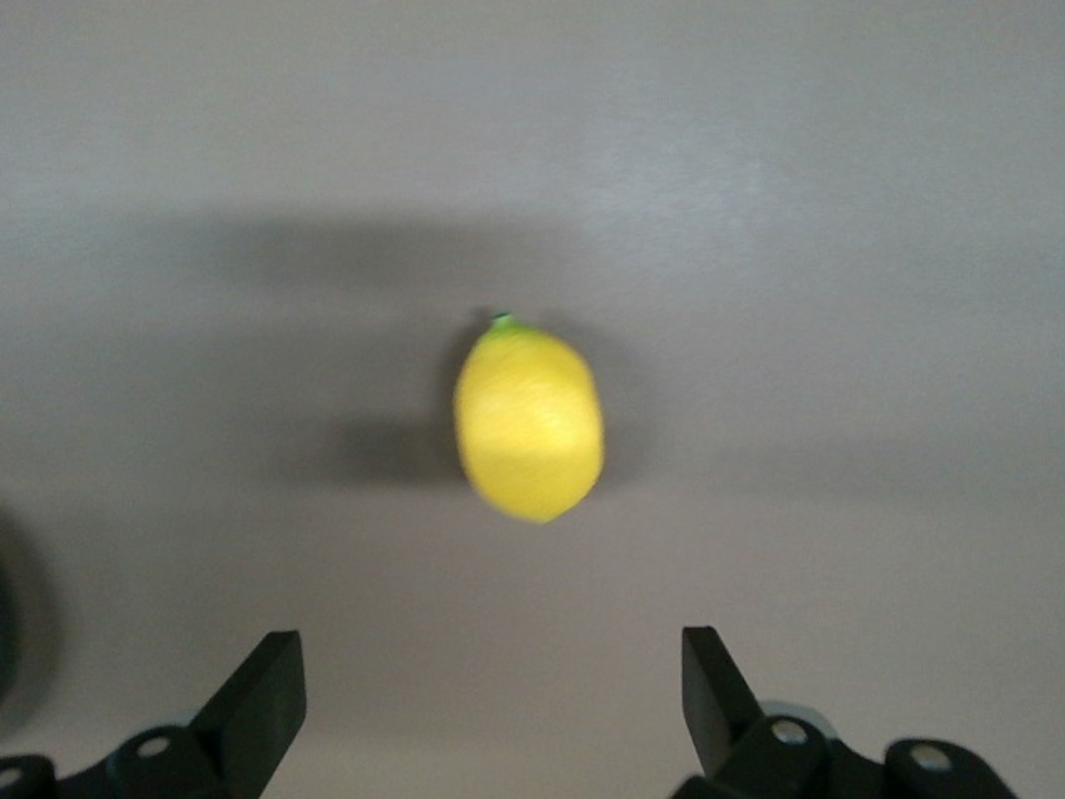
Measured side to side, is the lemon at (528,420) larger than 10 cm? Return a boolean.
False
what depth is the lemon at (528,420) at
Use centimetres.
Approximately 26.1 cm.
